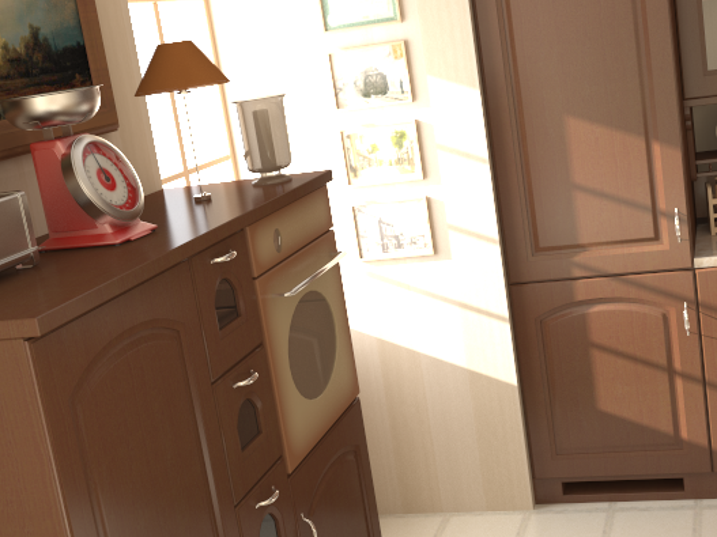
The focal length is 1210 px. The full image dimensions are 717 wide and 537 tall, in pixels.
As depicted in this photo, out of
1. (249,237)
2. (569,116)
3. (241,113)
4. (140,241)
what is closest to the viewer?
(140,241)

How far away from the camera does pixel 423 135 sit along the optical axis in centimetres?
396

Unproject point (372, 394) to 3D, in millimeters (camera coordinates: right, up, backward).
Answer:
(48, -445, -4226)

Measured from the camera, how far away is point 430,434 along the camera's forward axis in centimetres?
420

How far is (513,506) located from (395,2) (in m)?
1.76

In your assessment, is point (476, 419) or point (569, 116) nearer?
point (569, 116)

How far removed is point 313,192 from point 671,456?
1.66 m

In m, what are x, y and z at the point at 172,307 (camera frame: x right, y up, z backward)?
(-0.36, -0.08, -2.34)

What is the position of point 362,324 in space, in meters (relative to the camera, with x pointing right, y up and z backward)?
(0.01, -0.19, -4.18)

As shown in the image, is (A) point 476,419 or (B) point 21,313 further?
(A) point 476,419

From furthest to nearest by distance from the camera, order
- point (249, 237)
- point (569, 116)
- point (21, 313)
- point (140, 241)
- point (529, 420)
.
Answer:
point (529, 420) > point (569, 116) > point (249, 237) > point (140, 241) > point (21, 313)

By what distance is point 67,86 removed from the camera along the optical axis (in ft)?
9.65

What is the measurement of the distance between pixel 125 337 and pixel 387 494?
2297mm

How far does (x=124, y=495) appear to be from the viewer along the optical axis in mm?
2110

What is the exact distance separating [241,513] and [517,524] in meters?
1.74

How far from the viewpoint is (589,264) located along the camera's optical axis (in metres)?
3.94

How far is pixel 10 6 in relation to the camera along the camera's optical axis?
274cm

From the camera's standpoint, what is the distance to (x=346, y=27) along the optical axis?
395cm

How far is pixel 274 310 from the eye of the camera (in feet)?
9.28

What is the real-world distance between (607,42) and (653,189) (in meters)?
0.49

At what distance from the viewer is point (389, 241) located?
13.4ft

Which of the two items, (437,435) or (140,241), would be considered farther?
(437,435)

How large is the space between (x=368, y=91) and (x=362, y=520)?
1.43m
